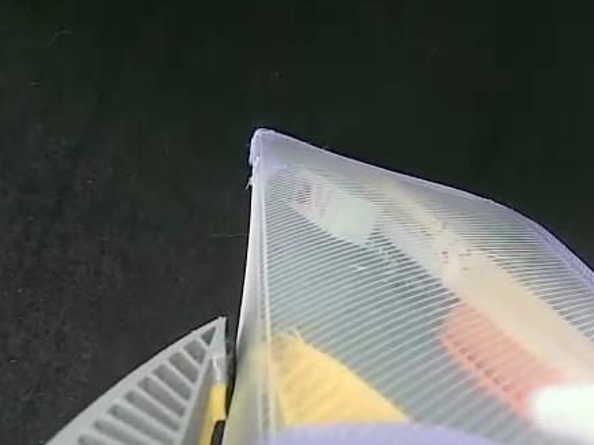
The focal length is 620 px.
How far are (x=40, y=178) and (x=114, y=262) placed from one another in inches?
1.95

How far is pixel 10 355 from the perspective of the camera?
0.270m

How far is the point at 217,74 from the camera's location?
28.9 cm

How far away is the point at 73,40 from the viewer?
11.23 inches

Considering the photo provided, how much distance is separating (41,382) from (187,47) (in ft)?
0.535

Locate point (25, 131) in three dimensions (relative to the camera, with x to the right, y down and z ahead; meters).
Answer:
(-0.120, -0.040, 0.280)

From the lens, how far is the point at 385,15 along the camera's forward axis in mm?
298

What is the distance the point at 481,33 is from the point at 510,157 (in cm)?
6.2

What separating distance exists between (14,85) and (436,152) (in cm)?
19.4

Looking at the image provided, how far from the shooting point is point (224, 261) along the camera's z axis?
28.1 cm

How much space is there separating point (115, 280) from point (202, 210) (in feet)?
0.162

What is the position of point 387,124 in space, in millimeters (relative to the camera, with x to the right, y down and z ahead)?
(43, -46, 293)

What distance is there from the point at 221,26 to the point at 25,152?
0.105m

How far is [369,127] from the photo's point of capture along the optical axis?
0.959ft

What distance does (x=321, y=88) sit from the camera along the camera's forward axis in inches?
11.50

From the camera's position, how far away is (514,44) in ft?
0.989

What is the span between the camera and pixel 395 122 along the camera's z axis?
29.3 cm

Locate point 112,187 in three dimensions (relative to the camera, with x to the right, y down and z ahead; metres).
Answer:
(-0.083, -0.016, 0.281)
